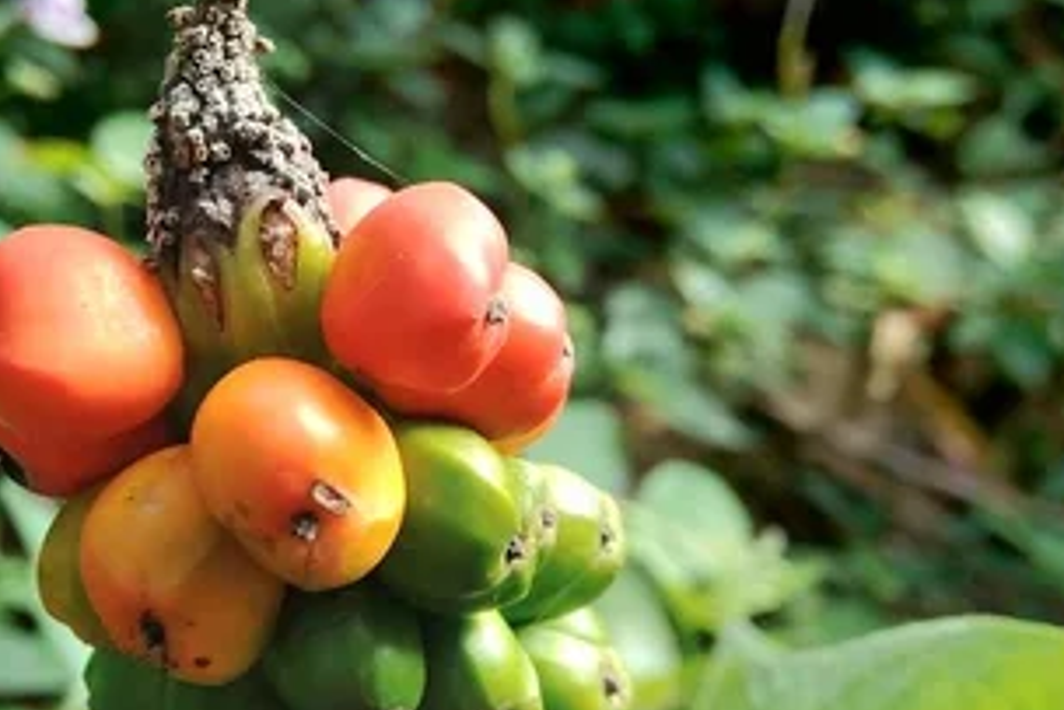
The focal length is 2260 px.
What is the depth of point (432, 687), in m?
0.146
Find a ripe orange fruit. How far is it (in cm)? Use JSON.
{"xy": [299, 470], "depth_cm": 13.2}
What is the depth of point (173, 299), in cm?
14.3
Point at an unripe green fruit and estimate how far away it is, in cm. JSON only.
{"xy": [456, 522], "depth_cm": 14.0}
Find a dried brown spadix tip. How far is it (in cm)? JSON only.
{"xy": [232, 201], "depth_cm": 14.1}
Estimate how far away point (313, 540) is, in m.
0.134
